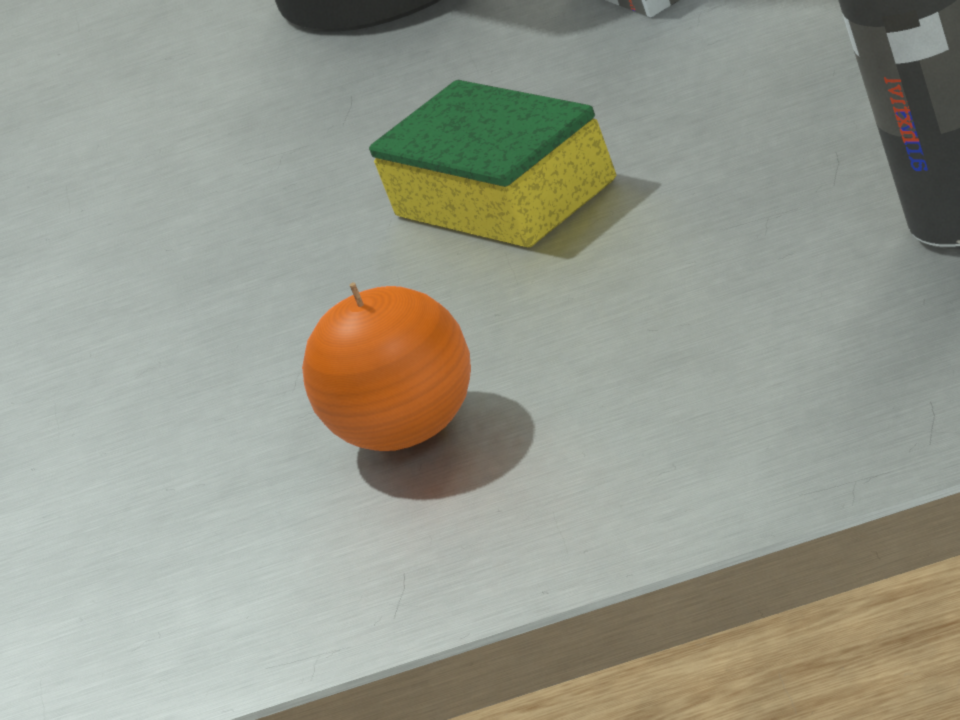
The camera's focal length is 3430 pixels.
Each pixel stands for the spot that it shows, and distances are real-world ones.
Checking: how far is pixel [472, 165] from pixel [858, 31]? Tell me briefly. Estimated: 0.22 metres.
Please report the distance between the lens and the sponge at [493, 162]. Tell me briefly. 1.49 metres, roughly.
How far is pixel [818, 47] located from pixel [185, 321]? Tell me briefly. 0.31 metres
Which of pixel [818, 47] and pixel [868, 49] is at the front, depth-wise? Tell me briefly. Pixel [868, 49].
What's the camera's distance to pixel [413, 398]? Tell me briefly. Estimated at 1.35 metres.
